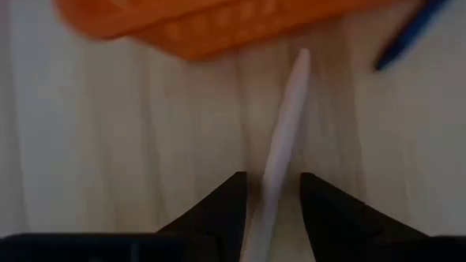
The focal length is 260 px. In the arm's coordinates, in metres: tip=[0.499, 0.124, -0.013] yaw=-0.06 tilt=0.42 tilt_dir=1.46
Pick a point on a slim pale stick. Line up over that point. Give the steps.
Slim pale stick: pixel (278, 159)
Where the gripper would land: (278, 186)
Gap right in the picture ≈ -0.001 m
Gap up in the picture ≈ 0.012 m
Picture right, in the arm's axes = (cos(yaw), sin(yaw)) = (cos(-0.06), sin(-0.06)) = (0.998, -0.060)
Picture up, in the arm's axes = (-sin(yaw), cos(yaw)) = (0.060, 0.998)
Move = gap right · picture right + gap up · picture up = -0.001 · (0.998, -0.060) + 0.012 · (0.060, 0.998) = (0.000, 0.012) m
Goal = tip + move = (0.499, 0.124) + (0.000, 0.012) = (0.499, 0.136) m
Distance to move = √(0.000² + 0.012²) = 0.012 m
Lined up before moving (within 0.02 m)? 0.012 < 0.02, so yes
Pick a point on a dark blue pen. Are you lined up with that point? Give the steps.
Dark blue pen: pixel (411, 33)
Where the gripper would land: (278, 186)
Gap right in the picture ≈ 0.052 m
Gap up in the picture ≈ 0.061 m
Picture right, in the arm's axes = (cos(yaw), sin(yaw)) = (cos(-0.06), sin(-0.06)) = (0.998, -0.060)
Picture up, in the arm's axes = (-sin(yaw), cos(yaw)) = (0.060, 0.998)
Move = gap right · picture right + gap up · picture up = 0.052 · (0.998, -0.060) + 0.061 · (0.060, 0.998) = (0.056, 0.058) m
Goal = tip + move = (0.499, 0.124) + (0.056, 0.058) = (0.555, 0.182) m
Distance to move = √(0.056² + 0.058²) = 0.081 m
Lined up (within 0.02 m)? 0.081 ≥ 0.02, so no
